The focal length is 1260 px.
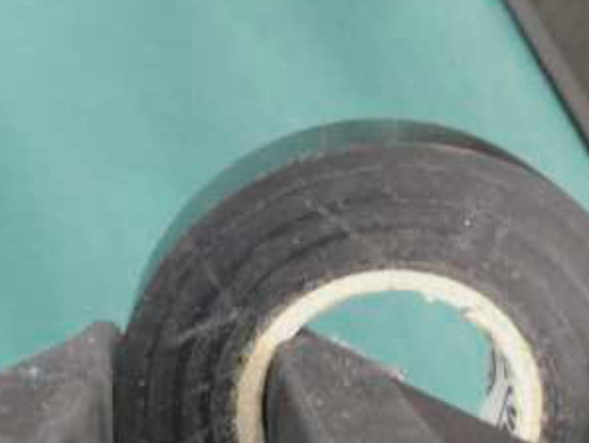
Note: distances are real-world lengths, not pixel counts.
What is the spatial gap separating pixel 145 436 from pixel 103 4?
226 millimetres

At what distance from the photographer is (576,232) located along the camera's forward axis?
149mm

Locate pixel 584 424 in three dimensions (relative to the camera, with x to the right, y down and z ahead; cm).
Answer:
(2.7, 1.9, 12.0)

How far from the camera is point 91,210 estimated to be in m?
0.362

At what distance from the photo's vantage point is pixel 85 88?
36.0cm

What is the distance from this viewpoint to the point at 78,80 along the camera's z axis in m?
0.360

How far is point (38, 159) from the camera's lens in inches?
14.16

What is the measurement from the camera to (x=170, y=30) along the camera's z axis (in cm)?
36.1

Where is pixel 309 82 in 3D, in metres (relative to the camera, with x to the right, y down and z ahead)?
(0.004, -0.040, 0.365)

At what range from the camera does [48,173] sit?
0.360 meters

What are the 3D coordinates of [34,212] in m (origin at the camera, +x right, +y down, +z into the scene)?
(-0.075, -0.003, 0.360)

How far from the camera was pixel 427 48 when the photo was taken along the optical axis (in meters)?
0.368

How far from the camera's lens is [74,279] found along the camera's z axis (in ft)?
1.188
